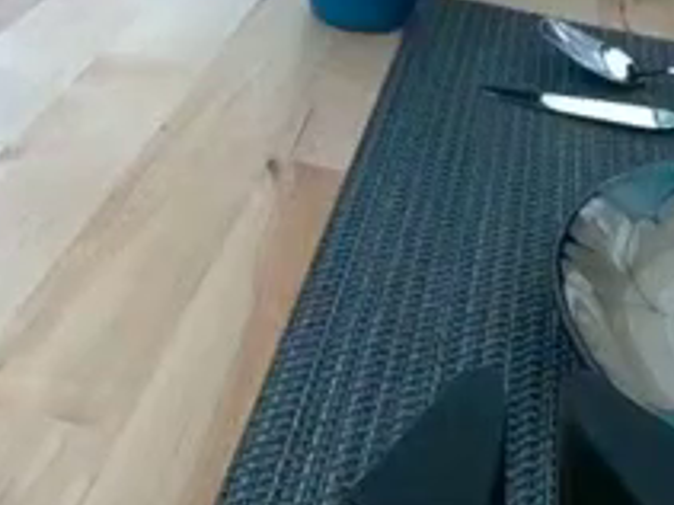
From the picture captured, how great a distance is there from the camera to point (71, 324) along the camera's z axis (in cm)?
31.5

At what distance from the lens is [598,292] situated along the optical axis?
13.20 inches

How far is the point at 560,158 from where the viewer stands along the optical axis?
42.8 centimetres

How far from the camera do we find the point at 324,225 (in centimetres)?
36.9

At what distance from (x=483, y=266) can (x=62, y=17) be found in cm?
25.0

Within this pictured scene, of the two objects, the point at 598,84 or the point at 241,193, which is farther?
the point at 598,84

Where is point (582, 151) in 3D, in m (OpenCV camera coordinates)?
(0.107, -0.044, 0.440)

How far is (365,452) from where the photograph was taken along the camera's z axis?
28.0 centimetres

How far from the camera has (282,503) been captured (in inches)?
10.40

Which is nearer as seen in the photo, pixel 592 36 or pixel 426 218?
pixel 426 218

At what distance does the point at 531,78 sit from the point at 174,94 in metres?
0.179

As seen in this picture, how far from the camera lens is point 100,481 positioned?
267 millimetres

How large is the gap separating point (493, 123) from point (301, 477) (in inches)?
8.89

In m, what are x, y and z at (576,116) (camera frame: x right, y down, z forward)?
(0.112, -0.063, 0.474)

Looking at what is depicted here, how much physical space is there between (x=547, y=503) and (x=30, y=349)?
0.152 metres

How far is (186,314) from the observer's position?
0.323 metres

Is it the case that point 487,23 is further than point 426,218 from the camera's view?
Yes

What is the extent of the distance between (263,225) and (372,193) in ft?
0.156

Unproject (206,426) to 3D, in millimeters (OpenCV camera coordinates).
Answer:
(-35, 47, 285)

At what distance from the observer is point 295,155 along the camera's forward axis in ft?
1.336

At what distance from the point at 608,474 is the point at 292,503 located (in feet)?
0.632
